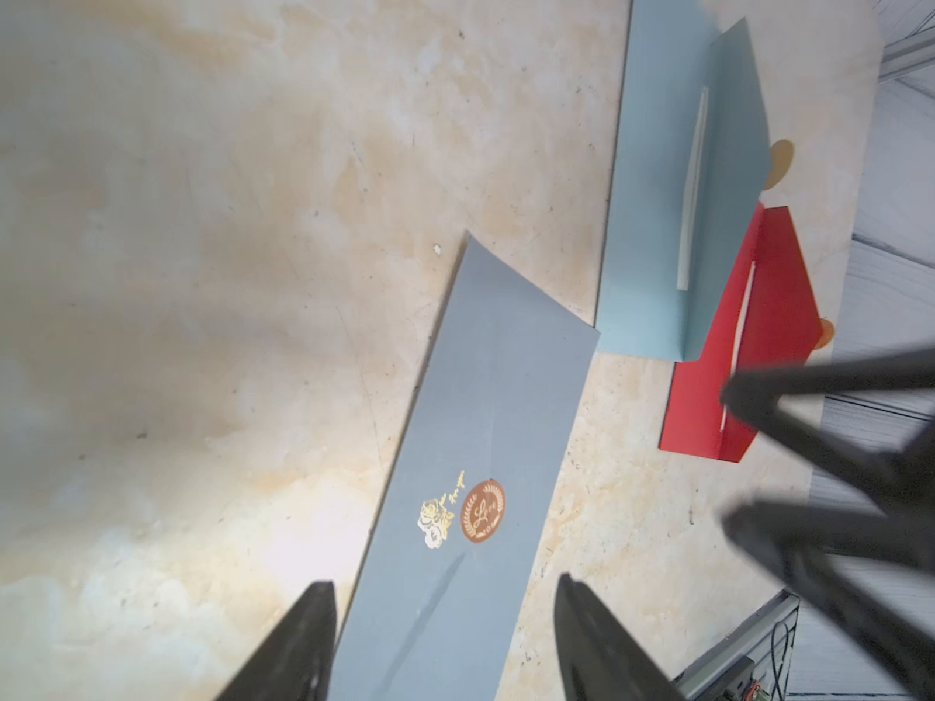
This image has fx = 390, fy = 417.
**Question:** Adding atmospheric haze in post, where far objects fade toward gray, which of the round orange seal or the red envelope located at (701, 431) would keep more of its original color?
(A) the round orange seal
(B) the red envelope
**Answer:** (A)

**Question:** Which side of the photo, top or bottom, should a crop start from so that the round orange seal disappears before the light blue envelope located at (693, 142)?
(A) top
(B) bottom
**Answer:** (B)

**Question:** If the round orange seal gets picked up only if it is not closer to the camera than the red envelope located at (701, 431), does the round orange seal get picked up?
(A) no
(B) yes
**Answer:** (A)

**Question:** Scanning the photo from right to left, which object comes up first: the red envelope located at (701, 431) or the round orange seal?
(A) the round orange seal
(B) the red envelope
**Answer:** (B)

**Question:** If things can only be pushed leftward in the camera's view, which of the red envelope located at (701, 431) or the round orange seal should be pushed to widen the gap between them?
(A) the red envelope
(B) the round orange seal
**Answer:** (B)

**Question:** If the gripper moved sideways into the light blue envelope located at (693, 142), which side of the gripper, right or left, would lead into the contact, as the camera sees it?
(A) right
(B) left
**Answer:** (A)

